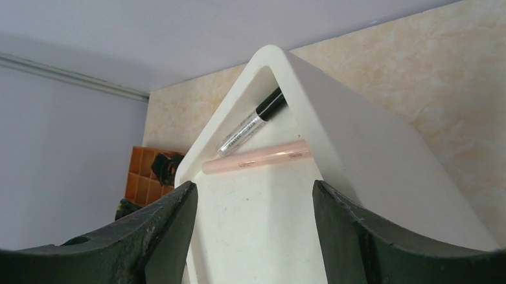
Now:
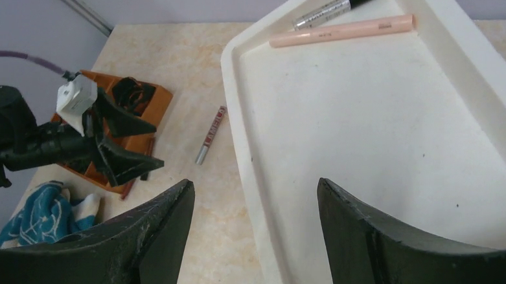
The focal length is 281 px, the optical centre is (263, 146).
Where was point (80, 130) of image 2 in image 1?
hidden
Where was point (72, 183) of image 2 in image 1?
hidden
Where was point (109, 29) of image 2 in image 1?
[147, 97]
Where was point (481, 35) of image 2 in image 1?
hidden
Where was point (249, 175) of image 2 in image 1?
out of view
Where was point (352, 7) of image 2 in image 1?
[265, 121]
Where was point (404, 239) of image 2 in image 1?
on the gripper
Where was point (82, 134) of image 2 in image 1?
hidden
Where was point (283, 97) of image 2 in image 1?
[224, 238]
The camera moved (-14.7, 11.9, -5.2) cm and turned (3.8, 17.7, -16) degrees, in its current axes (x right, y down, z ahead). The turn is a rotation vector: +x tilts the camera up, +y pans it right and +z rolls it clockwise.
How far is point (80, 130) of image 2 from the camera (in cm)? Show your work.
In image 1: hidden, so can't triangulate
Depth by eye ≈ 38.9 cm
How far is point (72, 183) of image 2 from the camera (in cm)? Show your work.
In image 1: hidden, so can't triangulate
Depth by eye ≈ 71.0 cm
